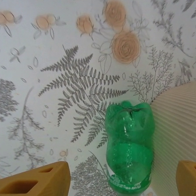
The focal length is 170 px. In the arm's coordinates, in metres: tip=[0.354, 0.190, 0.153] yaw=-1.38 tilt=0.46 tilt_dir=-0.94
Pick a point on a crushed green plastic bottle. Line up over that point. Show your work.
Crushed green plastic bottle: pixel (129, 146)
Spot straight below the gripper: (76, 106)
Gap right in the image ≈ 0.049 m
Gap up in the image ≈ -0.042 m
Image right, in the arm's axes = (cos(yaw), sin(yaw)) = (cos(-1.38), sin(-1.38)) = (0.190, -0.982)
Image up, in the arm's axes = (-sin(yaw), cos(yaw)) = (0.982, 0.190)
Move = gap right × image right + gap up × image up = 0.049 × (0.190, -0.982) + (-0.042) × (0.982, 0.190) = (-0.032, -0.056) m
Target = tip + move = (0.354, 0.190) + (-0.032, -0.056) = (0.322, 0.134) m
Distance to move = √((-0.032)² + (-0.056)²) = 0.064 m
Lined up already (within 0.02 m)? 0.064 ≥ 0.02, so no
